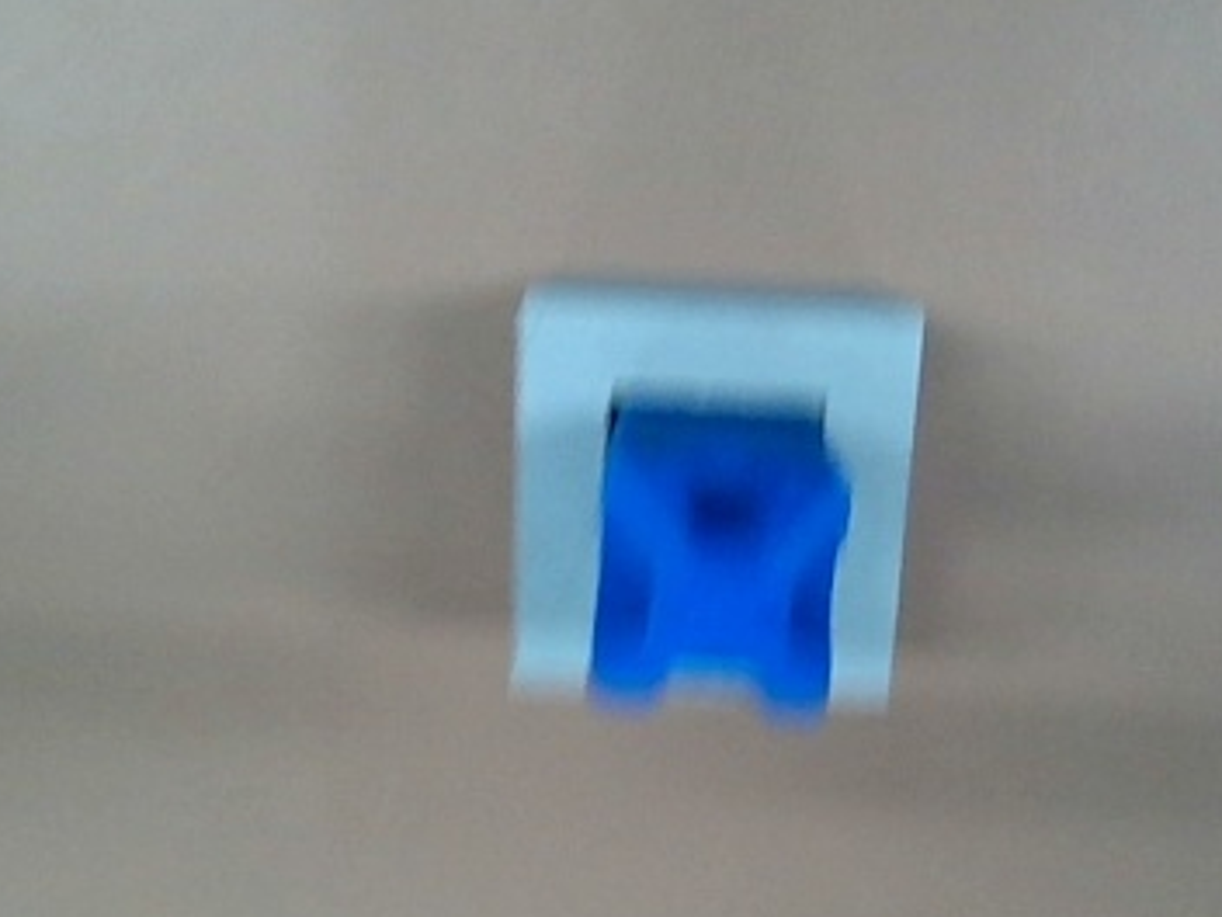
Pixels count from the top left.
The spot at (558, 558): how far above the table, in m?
0.078 m
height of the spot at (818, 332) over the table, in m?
0.081 m
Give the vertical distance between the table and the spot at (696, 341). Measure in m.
0.080 m
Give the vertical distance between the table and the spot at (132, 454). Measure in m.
0.000 m
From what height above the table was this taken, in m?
0.385 m
